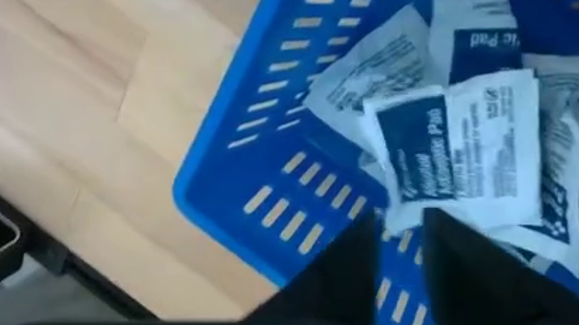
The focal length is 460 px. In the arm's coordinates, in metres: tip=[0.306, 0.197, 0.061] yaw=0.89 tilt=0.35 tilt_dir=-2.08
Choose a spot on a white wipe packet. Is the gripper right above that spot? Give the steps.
White wipe packet: pixel (455, 157)
Going straight down, the gripper lands at: (420, 180)
Error right in the picture ≈ 0.009 m
Error up in the picture ≈ 0.008 m
Picture right, in the arm's axes = (cos(yaw), sin(yaw)) = (cos(0.89), sin(0.89)) = (0.629, 0.777)
Picture up, in the arm's axes = (-sin(yaw), cos(yaw)) = (-0.777, 0.629)
Move = error right · picture right + error up · picture up = 0.009 · (0.629, 0.777) + 0.008 · (-0.777, 0.629) = (-0.001, 0.012) m
Goal = tip + move = (0.306, 0.197) + (-0.001, 0.012) = (0.305, 0.209) m
Length of the move = √((-0.001)² + 0.012²) = 0.012 m
Lined up (within 0.02 m)? 0.012 < 0.02, so yes
